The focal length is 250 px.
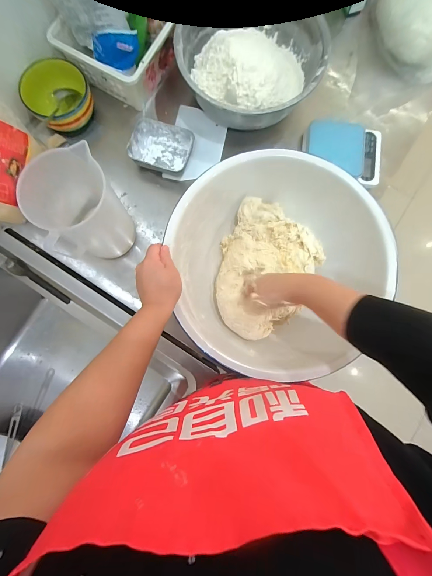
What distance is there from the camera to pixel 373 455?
0.154 m

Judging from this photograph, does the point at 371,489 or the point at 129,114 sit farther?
the point at 129,114

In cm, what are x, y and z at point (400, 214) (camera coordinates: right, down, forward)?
(120.0, -47.5, 165.2)

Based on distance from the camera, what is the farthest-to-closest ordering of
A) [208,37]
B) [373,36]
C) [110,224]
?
[373,36], [208,37], [110,224]

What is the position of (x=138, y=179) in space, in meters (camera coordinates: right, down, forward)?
(-0.190, -0.267, 0.623)

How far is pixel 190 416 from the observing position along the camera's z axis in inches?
9.07

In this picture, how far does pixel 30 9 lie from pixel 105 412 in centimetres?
78.4

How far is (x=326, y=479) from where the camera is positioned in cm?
14.3

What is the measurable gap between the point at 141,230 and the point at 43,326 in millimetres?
526

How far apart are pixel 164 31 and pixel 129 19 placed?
68mm

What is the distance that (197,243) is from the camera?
508mm

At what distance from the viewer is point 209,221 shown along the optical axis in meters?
0.510

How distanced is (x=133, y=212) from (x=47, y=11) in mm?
447

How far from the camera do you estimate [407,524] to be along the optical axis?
118 millimetres

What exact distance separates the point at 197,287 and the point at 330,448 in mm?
383

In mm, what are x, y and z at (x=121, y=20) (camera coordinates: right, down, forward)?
(-183, -517, 492)

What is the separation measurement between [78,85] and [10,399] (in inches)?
35.56

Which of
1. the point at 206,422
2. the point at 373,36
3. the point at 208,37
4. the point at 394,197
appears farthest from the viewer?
the point at 394,197

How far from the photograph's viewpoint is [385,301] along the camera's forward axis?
328 millimetres

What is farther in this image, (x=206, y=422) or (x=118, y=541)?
(x=206, y=422)

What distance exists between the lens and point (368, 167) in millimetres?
596

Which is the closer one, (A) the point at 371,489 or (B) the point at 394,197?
(A) the point at 371,489

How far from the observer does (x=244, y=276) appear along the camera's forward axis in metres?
0.495
